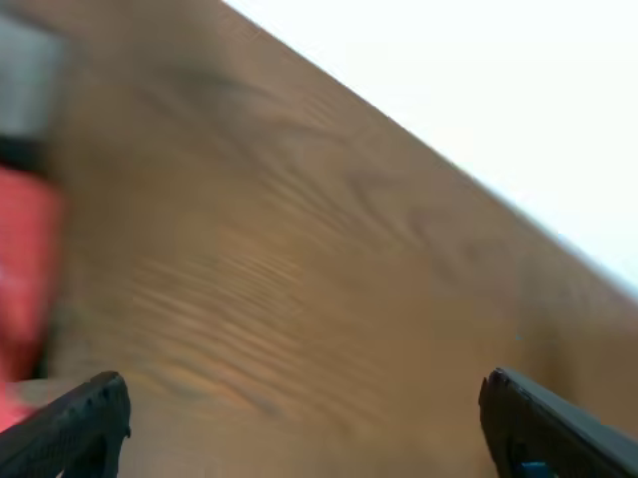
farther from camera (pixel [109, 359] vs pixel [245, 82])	Pixel [245, 82].
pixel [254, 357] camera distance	37.7 cm.
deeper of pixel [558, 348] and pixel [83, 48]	Pixel [558, 348].
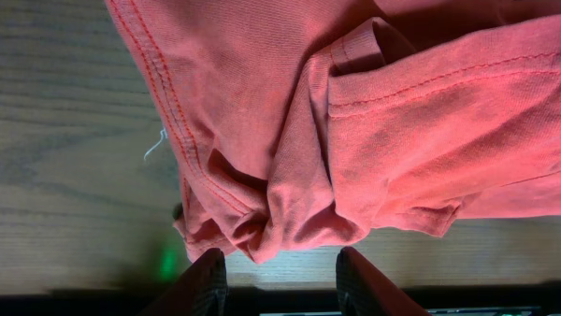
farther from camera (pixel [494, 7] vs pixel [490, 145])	Pixel [490, 145].
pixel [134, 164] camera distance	18.6 cm.
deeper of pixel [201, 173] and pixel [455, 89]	Pixel [201, 173].
